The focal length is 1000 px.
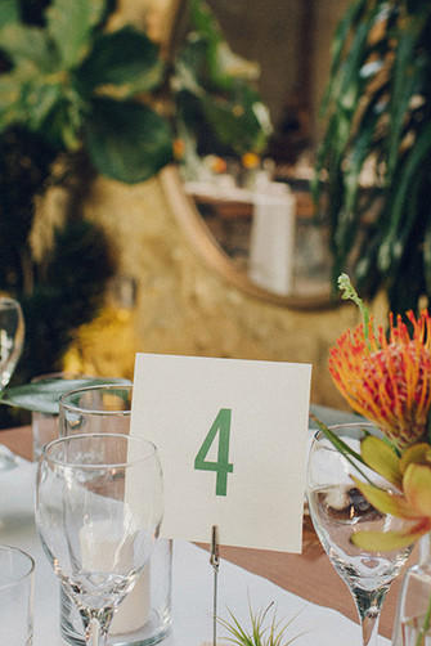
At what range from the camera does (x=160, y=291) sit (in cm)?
407

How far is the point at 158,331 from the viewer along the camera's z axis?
409 cm

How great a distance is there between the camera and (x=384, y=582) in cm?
80

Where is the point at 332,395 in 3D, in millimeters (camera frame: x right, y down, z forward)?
(398, 247, 3407)

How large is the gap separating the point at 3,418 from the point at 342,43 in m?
1.56

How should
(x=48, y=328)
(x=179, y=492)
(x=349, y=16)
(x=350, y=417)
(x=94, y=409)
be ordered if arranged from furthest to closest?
(x=48, y=328), (x=349, y=16), (x=350, y=417), (x=94, y=409), (x=179, y=492)

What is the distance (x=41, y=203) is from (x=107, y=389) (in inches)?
141

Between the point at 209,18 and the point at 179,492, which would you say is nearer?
the point at 179,492

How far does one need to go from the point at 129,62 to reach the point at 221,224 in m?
0.72

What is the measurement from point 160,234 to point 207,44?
0.77 metres

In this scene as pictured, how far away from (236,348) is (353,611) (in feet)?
9.17

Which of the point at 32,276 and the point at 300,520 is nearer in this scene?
the point at 300,520

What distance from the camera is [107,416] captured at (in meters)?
1.00

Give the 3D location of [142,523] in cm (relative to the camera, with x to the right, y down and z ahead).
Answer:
(-5, 15, 74)

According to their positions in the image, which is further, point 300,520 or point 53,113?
point 53,113

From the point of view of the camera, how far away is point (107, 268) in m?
4.33

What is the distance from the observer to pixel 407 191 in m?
2.12

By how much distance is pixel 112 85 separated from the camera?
12.5 ft

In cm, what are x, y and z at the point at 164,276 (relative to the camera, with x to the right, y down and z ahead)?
(-21, -19, 405)

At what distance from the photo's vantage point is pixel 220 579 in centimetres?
101

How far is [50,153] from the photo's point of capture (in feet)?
14.3

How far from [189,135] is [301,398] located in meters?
3.10

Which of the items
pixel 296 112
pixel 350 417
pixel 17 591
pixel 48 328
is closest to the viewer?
pixel 17 591
